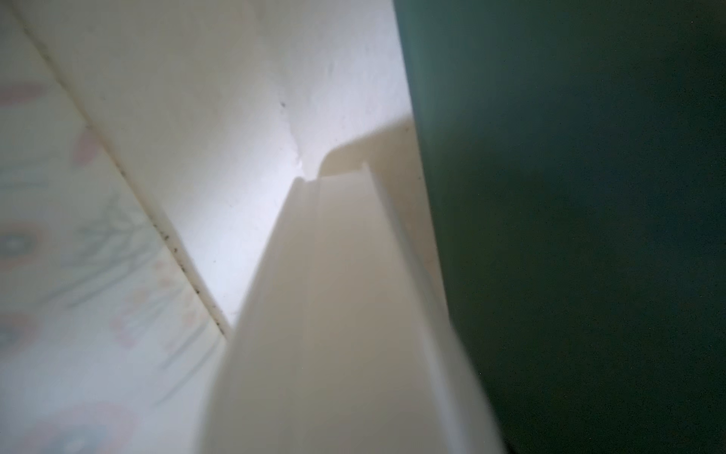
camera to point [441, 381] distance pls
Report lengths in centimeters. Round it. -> Around 6 cm.
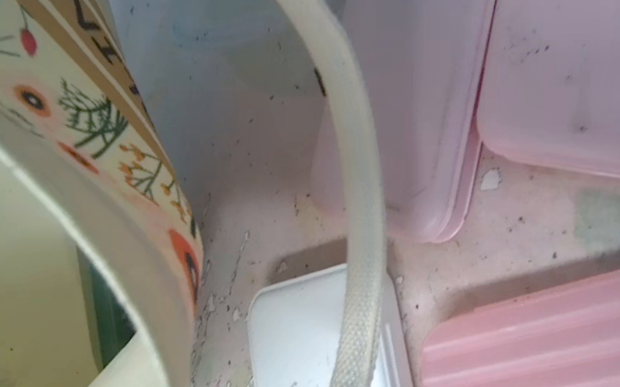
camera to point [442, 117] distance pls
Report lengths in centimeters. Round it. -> Around 24 cm.
